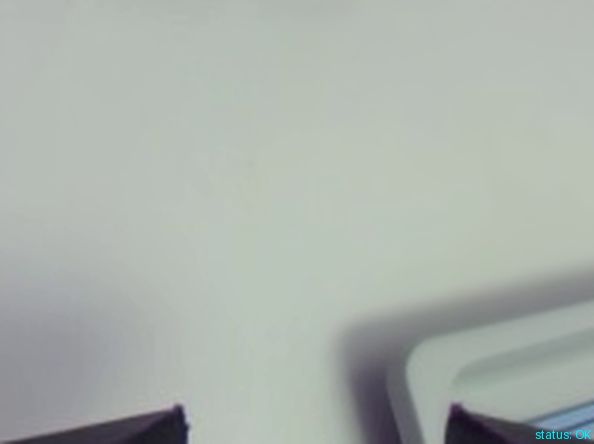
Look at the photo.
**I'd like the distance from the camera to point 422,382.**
0.204 metres

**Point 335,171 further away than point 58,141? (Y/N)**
Y

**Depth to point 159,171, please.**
0.235 metres

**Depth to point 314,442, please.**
0.217 metres

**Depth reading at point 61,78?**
0.233 metres

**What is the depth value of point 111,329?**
0.205 metres

